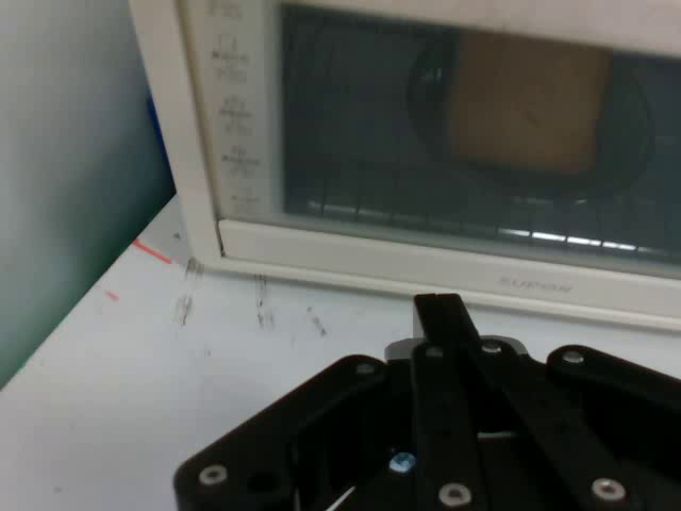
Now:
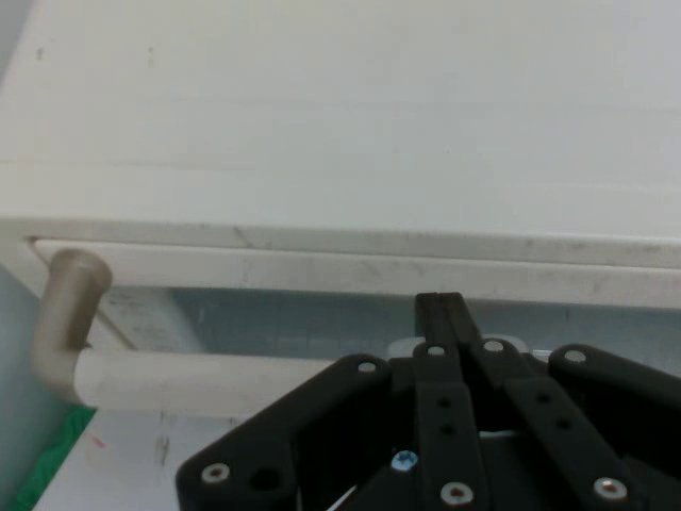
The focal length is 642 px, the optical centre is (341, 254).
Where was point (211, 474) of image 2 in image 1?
on the gripper
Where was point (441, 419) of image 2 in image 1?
on the gripper
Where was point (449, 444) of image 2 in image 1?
on the gripper
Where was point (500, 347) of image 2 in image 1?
on the gripper
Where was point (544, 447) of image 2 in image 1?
on the gripper
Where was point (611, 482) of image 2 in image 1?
on the gripper
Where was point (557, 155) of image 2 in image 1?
out of view
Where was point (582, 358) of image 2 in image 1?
on the gripper
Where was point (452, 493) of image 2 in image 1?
on the gripper
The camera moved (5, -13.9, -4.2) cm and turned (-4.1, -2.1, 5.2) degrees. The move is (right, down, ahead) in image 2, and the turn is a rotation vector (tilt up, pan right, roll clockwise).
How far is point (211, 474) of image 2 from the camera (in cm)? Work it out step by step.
In image 1: it moves with the camera, so can't triangulate
Depth by eye ≈ 10.6 cm
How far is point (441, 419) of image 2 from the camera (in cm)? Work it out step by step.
In image 1: it moves with the camera, so can't triangulate
Depth by eye ≈ 11.4 cm
